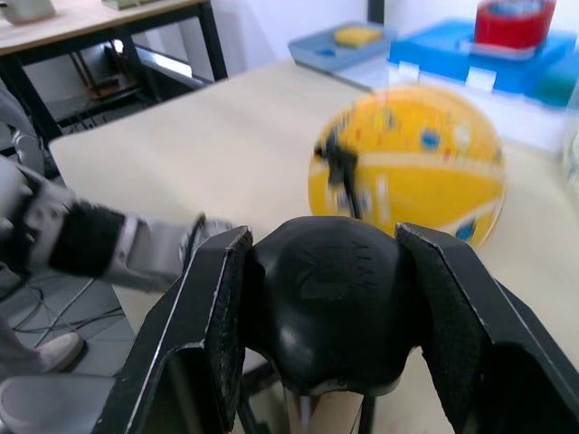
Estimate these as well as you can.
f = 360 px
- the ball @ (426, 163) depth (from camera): 25.2 centimetres
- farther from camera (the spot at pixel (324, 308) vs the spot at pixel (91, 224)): the spot at pixel (91, 224)
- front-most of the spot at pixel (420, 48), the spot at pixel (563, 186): the spot at pixel (563, 186)
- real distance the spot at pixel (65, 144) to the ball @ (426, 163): 67.7 centimetres
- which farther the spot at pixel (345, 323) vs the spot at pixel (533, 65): the spot at pixel (533, 65)
